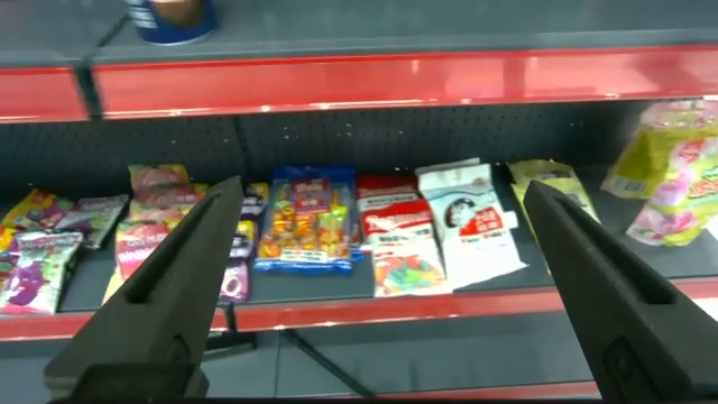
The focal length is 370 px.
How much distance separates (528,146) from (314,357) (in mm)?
688

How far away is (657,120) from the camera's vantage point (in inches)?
24.62

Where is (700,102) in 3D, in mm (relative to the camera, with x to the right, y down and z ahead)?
(585, -184, 628)

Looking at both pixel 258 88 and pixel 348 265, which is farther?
pixel 348 265

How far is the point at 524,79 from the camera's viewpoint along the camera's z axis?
0.296m

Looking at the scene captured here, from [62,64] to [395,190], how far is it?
53.7 centimetres

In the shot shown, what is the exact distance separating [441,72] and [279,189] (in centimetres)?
47.0

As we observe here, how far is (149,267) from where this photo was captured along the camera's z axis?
85 millimetres

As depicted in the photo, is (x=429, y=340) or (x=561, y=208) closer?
(x=561, y=208)

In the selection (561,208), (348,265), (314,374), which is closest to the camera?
(561,208)

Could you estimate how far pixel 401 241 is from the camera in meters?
0.620

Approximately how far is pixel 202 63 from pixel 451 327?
86.1 centimetres

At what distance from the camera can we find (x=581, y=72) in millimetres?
296

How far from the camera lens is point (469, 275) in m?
0.610

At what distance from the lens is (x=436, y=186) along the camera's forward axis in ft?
2.234

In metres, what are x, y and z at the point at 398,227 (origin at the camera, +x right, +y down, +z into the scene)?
(0.069, 0.030, 0.632)

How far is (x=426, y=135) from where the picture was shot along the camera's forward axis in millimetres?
716
